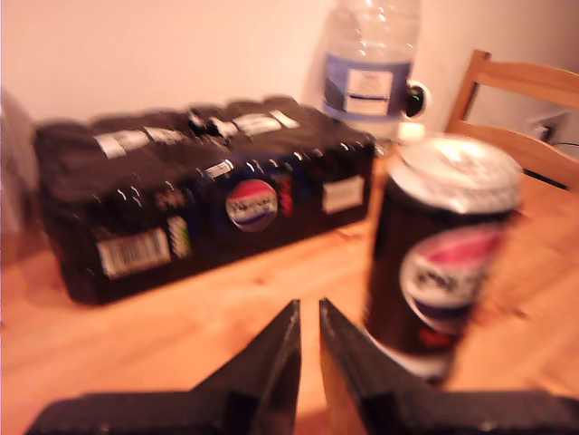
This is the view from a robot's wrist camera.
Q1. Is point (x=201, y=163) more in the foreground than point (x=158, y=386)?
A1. No

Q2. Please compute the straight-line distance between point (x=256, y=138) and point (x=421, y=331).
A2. About 36.5cm apart.

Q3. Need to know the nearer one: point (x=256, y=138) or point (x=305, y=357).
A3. Should be point (x=305, y=357).

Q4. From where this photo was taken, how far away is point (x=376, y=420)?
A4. Approximately 6.7cm.

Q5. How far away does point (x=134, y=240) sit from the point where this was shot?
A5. That's 40.3cm.

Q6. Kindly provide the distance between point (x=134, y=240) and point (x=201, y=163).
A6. About 10.5cm, straight-line.

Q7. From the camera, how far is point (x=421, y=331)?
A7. Close to 21.6cm.

